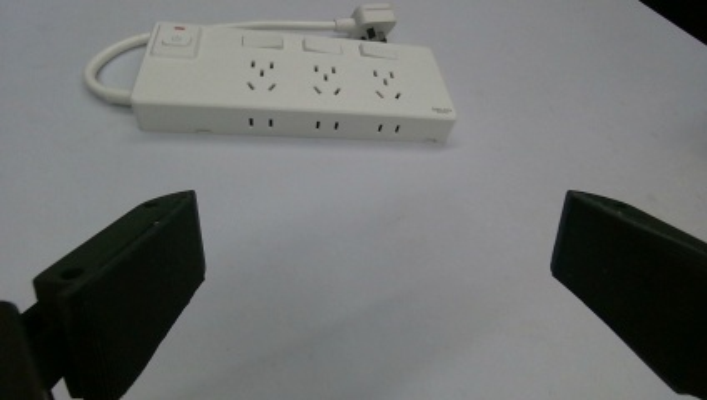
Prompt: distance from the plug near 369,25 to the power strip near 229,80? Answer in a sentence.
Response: Going straight from the plug near 369,25 to the power strip near 229,80 covers 5.2 in.

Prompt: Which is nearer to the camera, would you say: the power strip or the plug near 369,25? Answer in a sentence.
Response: Checking the power strip against the plug near 369,25, the one with less depth is the power strip.

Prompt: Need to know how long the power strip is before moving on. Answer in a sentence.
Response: Tip to tip, the power strip measures about 8.2 in.

